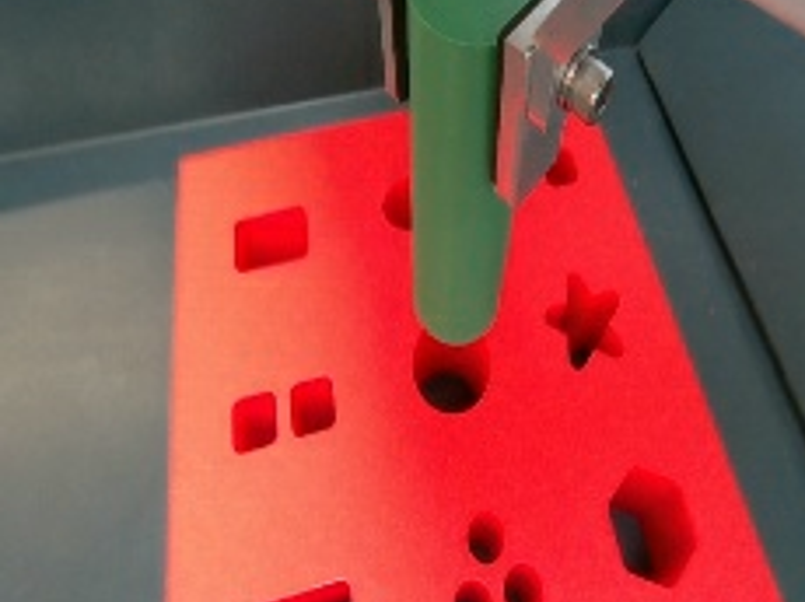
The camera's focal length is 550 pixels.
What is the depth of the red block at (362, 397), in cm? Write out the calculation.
Actual size ≈ 23.2 cm
Opposite edges: (173, 397), (701, 397)
Size in the image = 701 - 173 = 528 px
Distance = focal length × actual size / size in the image = 550 × 23.2 / 528 = 24.2 cm
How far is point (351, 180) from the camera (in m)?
0.287
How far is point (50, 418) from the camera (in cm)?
27.9
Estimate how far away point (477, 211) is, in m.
0.152
